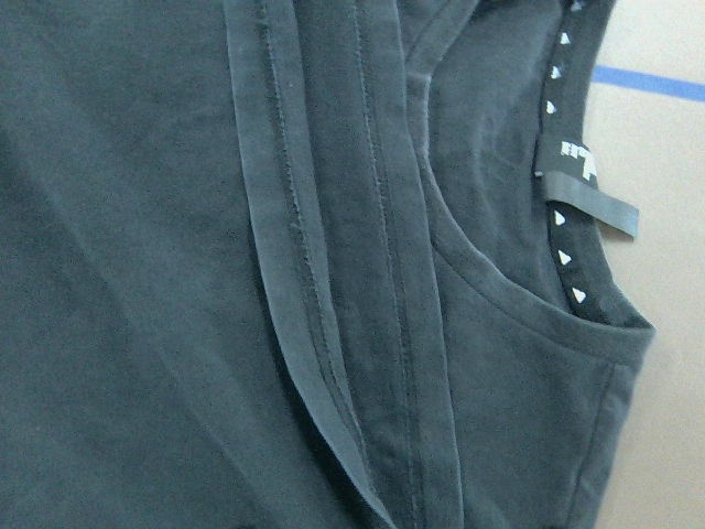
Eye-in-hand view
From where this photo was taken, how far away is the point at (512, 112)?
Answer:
~25.7 cm
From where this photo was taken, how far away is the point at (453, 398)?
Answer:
~23.1 cm
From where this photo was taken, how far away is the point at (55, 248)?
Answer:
~22.5 cm
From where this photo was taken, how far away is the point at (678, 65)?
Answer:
~27.0 cm
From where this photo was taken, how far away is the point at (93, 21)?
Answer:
~24.8 cm
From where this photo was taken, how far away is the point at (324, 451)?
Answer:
~22.1 cm
